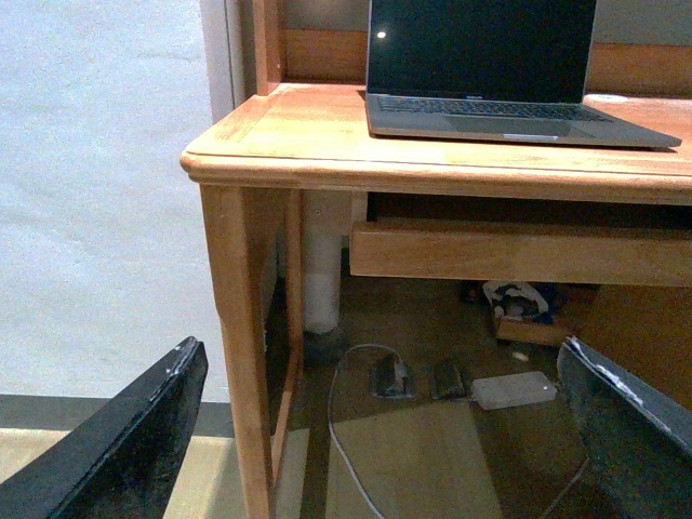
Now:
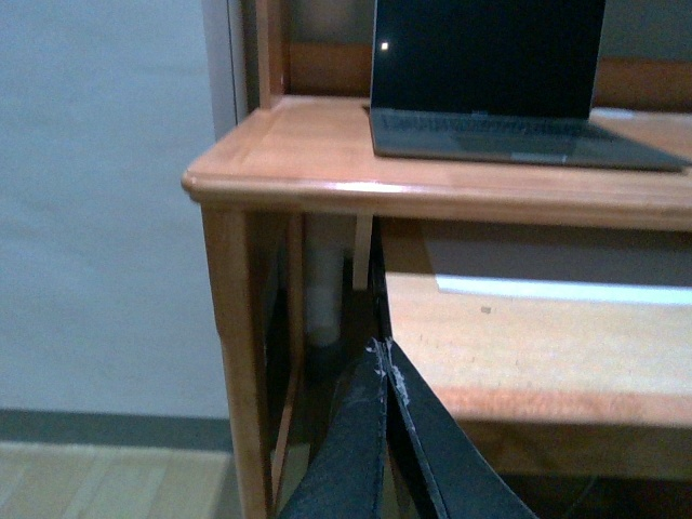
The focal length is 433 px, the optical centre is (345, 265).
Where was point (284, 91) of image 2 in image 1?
[282, 77]
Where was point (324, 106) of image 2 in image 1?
[321, 92]
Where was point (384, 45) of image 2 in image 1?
[380, 34]
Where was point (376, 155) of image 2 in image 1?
[372, 135]
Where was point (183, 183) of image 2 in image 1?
[181, 161]
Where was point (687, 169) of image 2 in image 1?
[676, 147]
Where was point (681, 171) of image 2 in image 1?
[671, 149]
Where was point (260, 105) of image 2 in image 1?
[257, 90]
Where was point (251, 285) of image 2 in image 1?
[249, 264]
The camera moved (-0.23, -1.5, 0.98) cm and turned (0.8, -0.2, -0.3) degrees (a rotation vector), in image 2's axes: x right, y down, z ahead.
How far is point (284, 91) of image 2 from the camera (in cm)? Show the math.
In image 1: (282, 77)
Lens distortion: small
With the camera's turn undone = (282, 77) rotated by (-0.8, 0.2, 0.3) degrees = (285, 84)
Disparity in y = 84 - 91 = -7 px, too small to triangulate
Depth by eye ≈ 71.6 cm
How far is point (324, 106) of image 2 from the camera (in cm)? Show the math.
In image 1: (321, 92)
Lens distortion: small
With the camera's turn undone = (321, 92) rotated by (-0.8, 0.2, 0.3) degrees = (324, 99)
Disparity in y = 99 - 106 = -7 px, too small to triangulate
Depth by eye ≈ 64.5 cm
